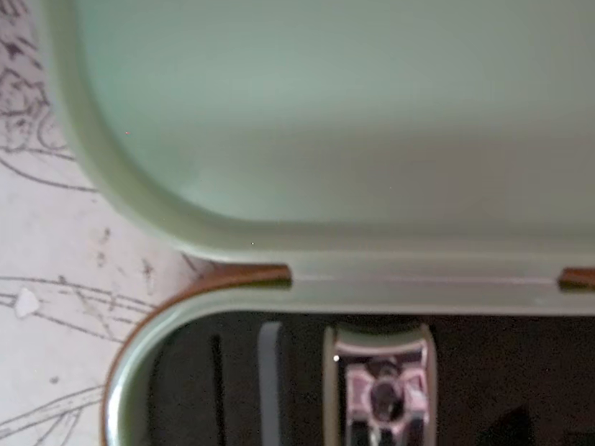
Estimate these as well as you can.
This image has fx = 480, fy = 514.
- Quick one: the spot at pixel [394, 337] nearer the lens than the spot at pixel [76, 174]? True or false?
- True
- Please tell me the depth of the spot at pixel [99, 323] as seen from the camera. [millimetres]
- Around 106 millimeters
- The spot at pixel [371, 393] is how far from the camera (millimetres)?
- Around 76 millimeters
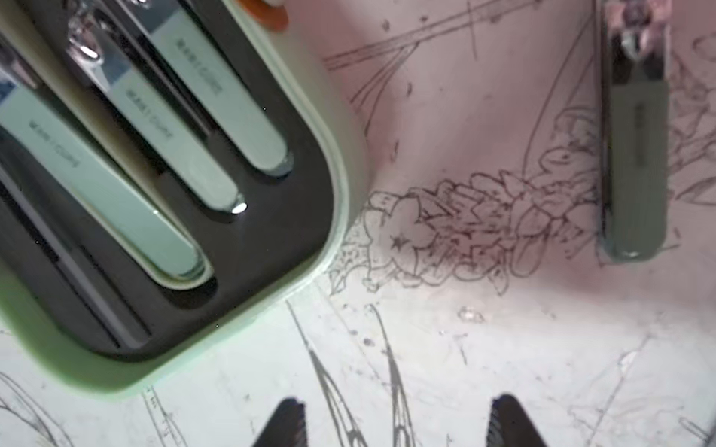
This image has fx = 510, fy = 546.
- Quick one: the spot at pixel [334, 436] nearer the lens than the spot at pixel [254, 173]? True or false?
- False
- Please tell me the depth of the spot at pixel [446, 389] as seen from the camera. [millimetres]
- Around 138 millimeters
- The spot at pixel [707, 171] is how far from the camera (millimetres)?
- Around 100 millimeters
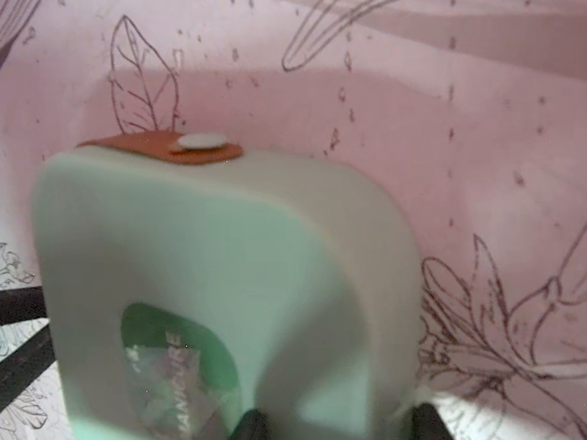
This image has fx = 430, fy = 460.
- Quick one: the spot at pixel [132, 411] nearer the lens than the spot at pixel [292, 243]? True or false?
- False
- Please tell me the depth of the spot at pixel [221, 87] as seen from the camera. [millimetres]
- Around 114 millimeters
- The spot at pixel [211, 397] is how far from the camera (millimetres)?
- Around 107 millimeters
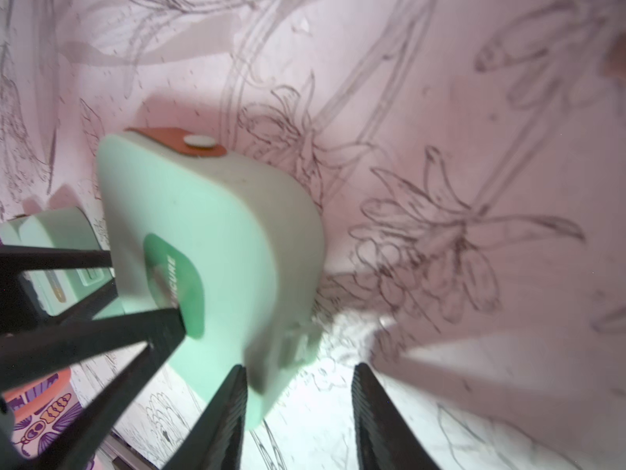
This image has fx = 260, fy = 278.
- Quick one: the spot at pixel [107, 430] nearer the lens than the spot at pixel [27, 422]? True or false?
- True
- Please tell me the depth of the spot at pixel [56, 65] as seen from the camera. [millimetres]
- Around 161 millimeters
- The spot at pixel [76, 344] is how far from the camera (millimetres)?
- Around 86 millimeters
